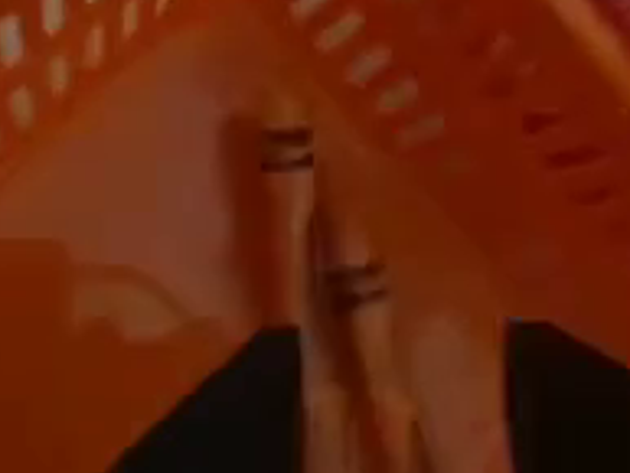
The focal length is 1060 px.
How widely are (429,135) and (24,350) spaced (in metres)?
0.07

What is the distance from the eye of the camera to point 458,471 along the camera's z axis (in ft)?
0.60

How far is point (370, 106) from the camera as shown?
179mm

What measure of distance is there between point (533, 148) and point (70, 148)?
0.243 feet

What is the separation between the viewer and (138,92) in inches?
6.90

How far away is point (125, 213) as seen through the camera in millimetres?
174

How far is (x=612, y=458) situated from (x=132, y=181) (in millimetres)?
115

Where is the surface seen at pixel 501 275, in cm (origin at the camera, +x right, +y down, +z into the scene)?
(3.3, 0.7, 18.8)

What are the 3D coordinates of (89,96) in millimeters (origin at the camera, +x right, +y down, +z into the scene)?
(-37, -23, 172)

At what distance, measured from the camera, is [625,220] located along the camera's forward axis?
0.511 feet

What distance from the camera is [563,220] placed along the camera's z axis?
0.17 m

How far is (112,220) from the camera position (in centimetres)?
17.4

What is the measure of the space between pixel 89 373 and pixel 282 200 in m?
0.04

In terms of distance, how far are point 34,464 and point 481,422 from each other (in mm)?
76

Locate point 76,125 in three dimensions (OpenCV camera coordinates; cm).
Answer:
(-3.9, -1.8, 17.2)

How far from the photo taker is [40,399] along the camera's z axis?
0.555 ft

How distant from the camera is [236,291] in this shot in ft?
0.59
